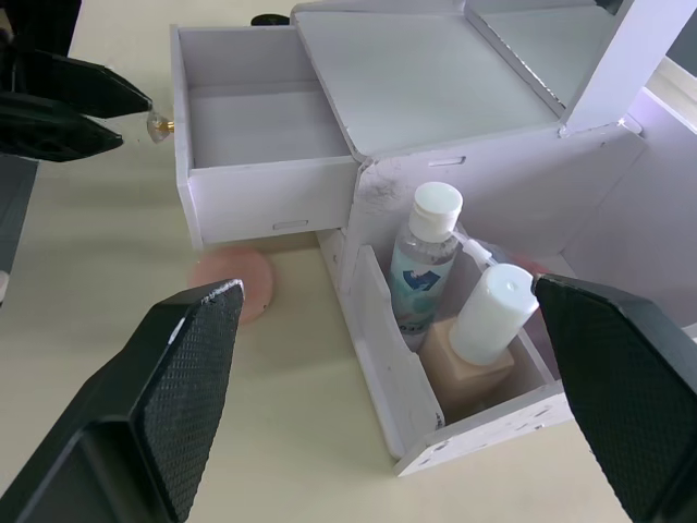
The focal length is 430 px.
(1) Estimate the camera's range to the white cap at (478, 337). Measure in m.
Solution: About 0.180 m.
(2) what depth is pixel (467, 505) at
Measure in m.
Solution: About 0.223 m.
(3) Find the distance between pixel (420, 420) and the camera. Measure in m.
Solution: About 0.194 m.
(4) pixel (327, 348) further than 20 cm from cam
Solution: Yes.
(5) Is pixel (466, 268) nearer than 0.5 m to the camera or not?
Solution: Yes.
